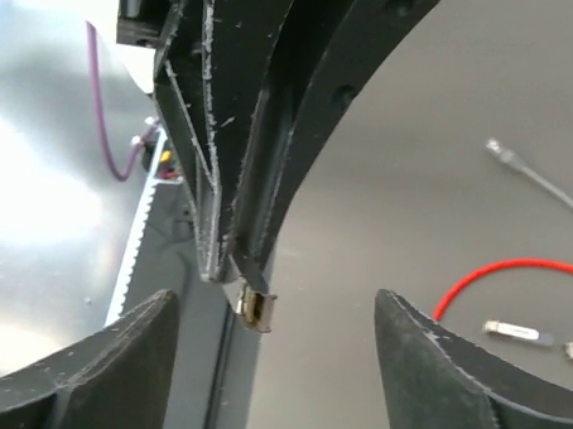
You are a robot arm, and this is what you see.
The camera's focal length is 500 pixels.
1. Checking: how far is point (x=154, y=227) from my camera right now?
About 55.7 cm.
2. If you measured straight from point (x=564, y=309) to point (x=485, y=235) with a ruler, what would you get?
About 9.8 cm.
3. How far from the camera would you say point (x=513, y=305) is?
About 45.6 cm.
